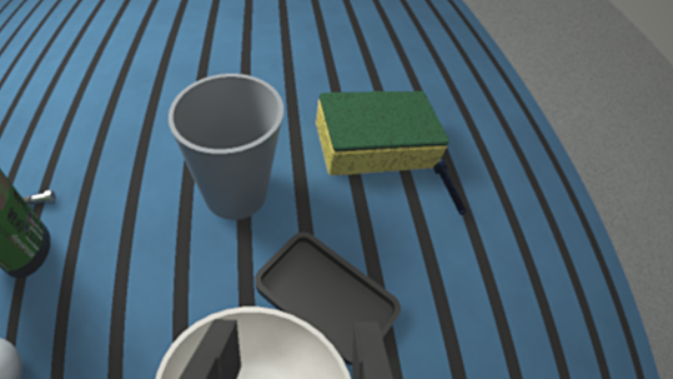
In camera coordinates, the bolt @ 450,186 has a depth of 34.1 centimeters.
The sponge @ 378,131 has a depth from the camera of 32.7 centimeters.
For the tray @ 325,292 versus the bowl @ 271,372, the deeper object is the tray.
Relative to the camera, the cup @ 229,125 sits at a depth of 29.3 centimeters.
Seen from the camera, point 125,253 lies at a depth of 26.9 centimeters.
In the comparison between point 631,303 and point 657,284, the closer to the camera is point 631,303.
